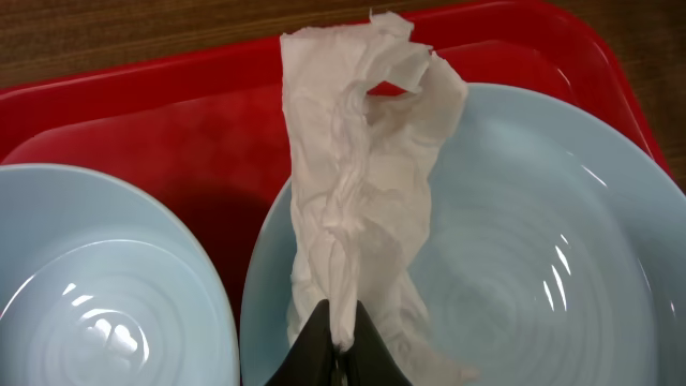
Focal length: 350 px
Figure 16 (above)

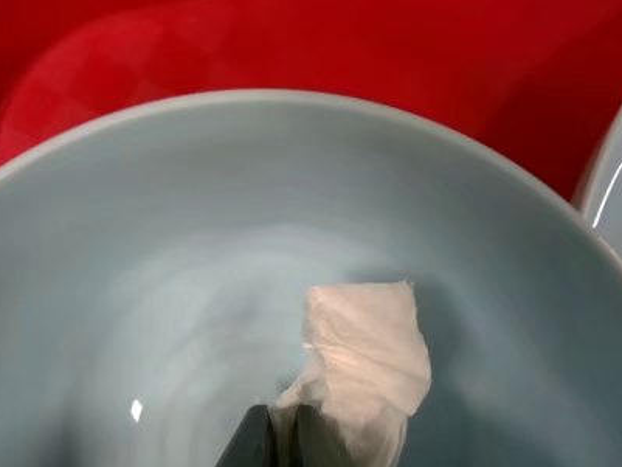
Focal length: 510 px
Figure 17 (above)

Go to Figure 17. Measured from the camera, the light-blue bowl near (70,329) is 10 cm away.
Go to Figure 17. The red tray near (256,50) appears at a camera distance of 12 cm.
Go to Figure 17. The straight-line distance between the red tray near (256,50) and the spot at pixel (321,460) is 9 cm.
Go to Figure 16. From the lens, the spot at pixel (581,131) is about 15 cm away.
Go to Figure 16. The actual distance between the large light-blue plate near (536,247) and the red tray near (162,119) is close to 18 cm.
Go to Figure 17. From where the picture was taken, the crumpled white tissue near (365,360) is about 11 cm away.
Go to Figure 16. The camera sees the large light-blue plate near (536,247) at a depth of 15 cm.
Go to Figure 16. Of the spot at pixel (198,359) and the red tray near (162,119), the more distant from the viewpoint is the red tray near (162,119).
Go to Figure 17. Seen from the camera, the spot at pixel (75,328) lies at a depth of 10 cm.
